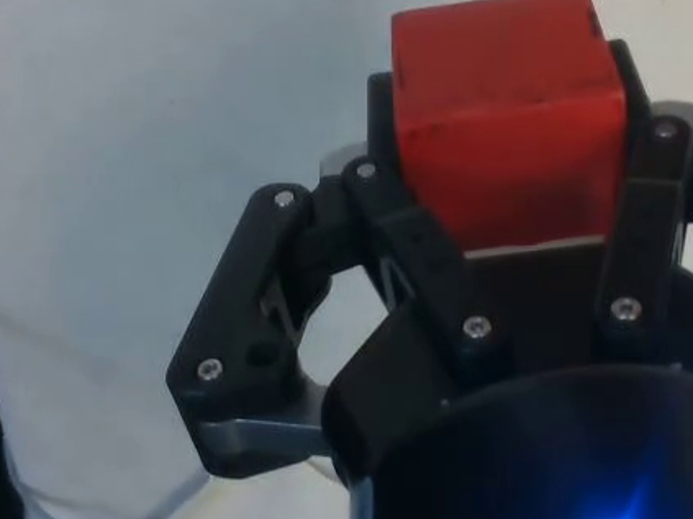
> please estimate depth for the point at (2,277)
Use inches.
19.8 in
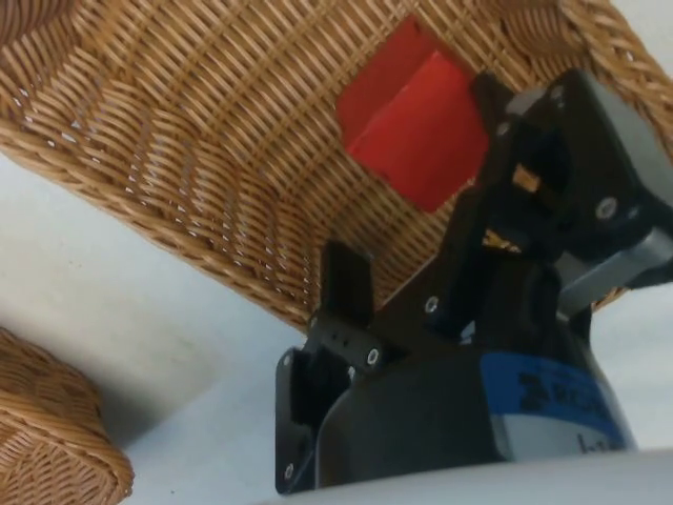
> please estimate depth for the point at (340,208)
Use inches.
13.1 in
